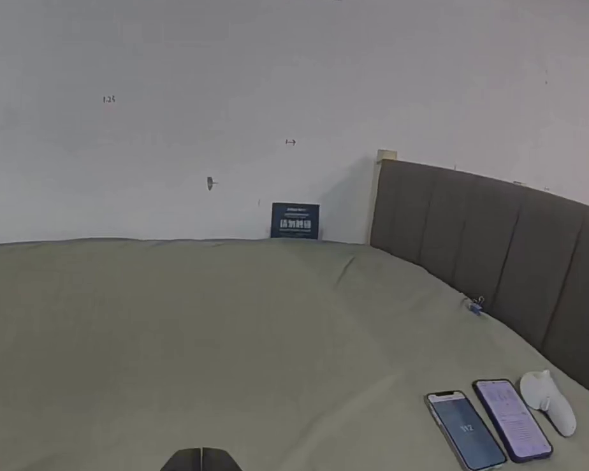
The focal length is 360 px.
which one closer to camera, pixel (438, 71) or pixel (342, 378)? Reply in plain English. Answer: Of pixel (438, 71) and pixel (342, 378), the lower depth value goes to pixel (342, 378).
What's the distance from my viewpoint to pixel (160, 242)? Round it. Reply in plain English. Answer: The z-distance from the camera to pixel (160, 242) is 106cm.
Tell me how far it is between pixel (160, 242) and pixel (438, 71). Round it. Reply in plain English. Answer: In the real scene, pixel (160, 242) and pixel (438, 71) are separated by 124cm, point to point.
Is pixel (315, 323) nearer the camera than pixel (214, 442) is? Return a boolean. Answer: False
